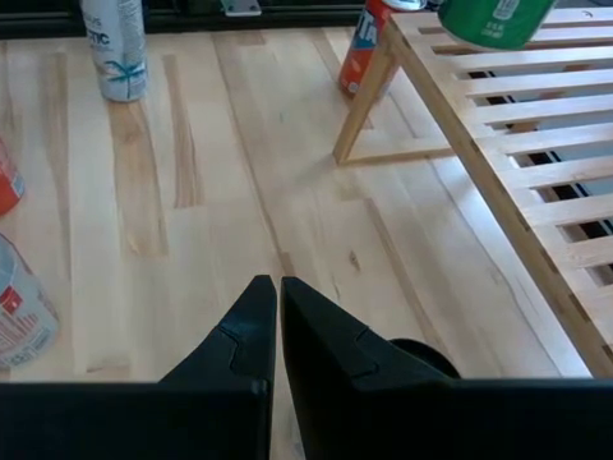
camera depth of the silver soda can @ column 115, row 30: 40.1 cm
